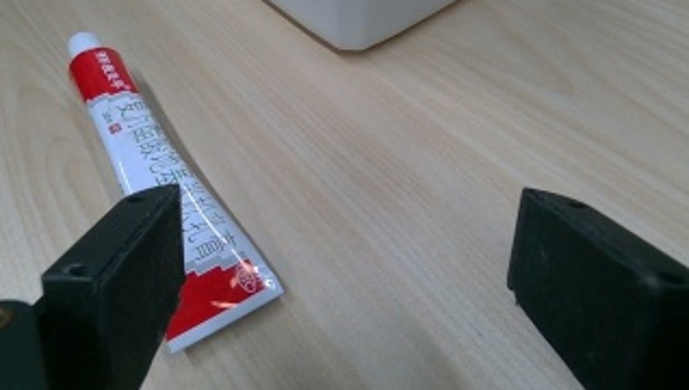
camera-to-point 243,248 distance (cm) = 13.8
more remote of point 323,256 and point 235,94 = point 235,94
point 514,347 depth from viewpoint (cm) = 13.3
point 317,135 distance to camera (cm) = 17.3
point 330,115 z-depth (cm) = 17.9
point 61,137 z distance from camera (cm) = 17.0
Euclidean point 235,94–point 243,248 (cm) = 7.4
